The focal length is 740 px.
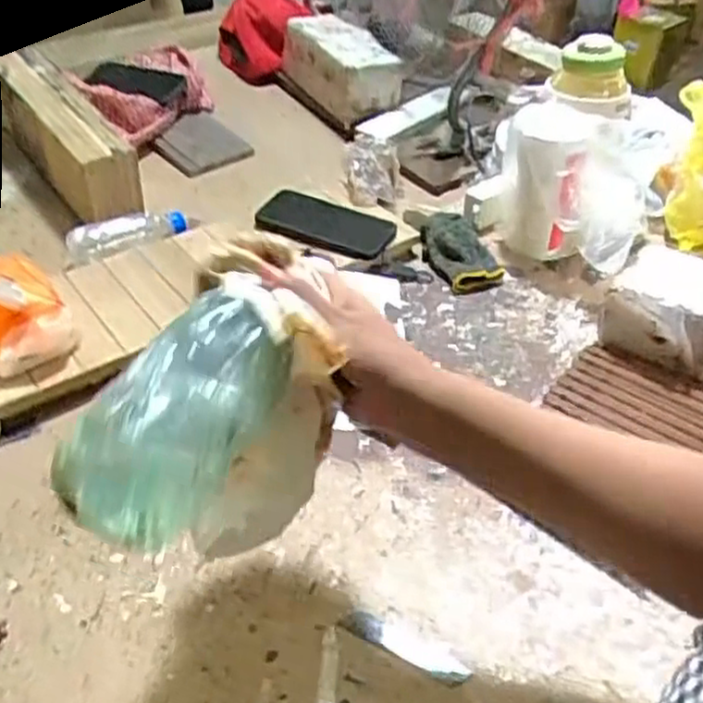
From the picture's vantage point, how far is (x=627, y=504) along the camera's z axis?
0.424 meters

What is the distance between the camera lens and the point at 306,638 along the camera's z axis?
1.810 feet

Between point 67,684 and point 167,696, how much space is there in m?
0.075

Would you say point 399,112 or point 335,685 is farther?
point 399,112

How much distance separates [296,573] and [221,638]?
0.247 ft

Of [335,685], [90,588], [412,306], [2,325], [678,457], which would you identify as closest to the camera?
[678,457]

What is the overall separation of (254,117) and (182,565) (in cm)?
90.8

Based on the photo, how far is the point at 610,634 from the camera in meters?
0.546

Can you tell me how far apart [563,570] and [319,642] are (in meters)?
0.201

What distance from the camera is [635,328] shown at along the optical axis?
0.734 meters

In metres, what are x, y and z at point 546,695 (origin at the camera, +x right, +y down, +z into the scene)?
(0.134, 0.236, 0.509)

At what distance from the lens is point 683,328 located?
687mm

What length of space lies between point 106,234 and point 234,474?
22.21 inches

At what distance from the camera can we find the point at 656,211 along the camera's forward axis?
3.299 feet

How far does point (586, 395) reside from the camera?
702 mm

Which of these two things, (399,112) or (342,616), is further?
(399,112)

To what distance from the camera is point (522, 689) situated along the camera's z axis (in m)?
0.513

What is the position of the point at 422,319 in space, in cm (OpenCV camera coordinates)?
(8.4, -3.8, 88.2)

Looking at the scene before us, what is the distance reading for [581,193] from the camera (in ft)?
3.015

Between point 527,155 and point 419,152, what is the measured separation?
39.1 cm

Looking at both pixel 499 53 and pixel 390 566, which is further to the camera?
pixel 499 53

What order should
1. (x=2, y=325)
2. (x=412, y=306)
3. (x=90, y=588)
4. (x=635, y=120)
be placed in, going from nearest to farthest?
(x=90, y=588)
(x=2, y=325)
(x=412, y=306)
(x=635, y=120)

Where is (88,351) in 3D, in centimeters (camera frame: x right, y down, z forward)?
(-27.3, 0.0, 77.0)
